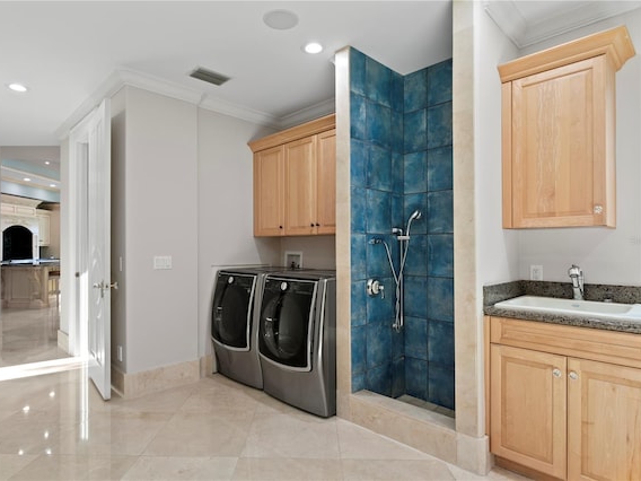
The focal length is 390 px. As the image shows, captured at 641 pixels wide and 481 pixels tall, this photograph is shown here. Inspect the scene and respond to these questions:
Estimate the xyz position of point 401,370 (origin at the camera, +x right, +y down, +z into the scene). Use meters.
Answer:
(0.64, 1.04, 3.15)

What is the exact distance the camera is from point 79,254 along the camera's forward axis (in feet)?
13.4

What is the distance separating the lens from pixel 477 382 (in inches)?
85.5

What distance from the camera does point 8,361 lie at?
13.2 ft

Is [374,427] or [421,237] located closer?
[374,427]

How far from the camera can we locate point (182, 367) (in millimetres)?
3438

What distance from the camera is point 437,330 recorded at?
300cm

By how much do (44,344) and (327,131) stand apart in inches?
171

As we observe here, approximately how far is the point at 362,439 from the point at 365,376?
0.44m

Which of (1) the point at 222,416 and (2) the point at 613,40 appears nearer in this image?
(2) the point at 613,40

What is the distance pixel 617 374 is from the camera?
1834 mm

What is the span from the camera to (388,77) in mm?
3101

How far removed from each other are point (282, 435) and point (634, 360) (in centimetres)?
197

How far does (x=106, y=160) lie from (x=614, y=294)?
358 centimetres

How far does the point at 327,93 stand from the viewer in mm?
3609

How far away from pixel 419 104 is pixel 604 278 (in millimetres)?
1745

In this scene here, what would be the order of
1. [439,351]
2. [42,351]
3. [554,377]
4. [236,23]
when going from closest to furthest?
[554,377], [236,23], [439,351], [42,351]

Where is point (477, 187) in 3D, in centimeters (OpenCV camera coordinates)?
(87, -29, 220)

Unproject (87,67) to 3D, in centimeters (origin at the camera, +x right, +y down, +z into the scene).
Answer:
(-181, -135, 301)

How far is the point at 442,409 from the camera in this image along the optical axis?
2952 millimetres

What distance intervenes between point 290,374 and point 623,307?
84.4 inches

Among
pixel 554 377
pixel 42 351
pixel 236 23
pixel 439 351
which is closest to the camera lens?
pixel 554 377

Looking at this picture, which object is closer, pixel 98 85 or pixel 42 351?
pixel 98 85
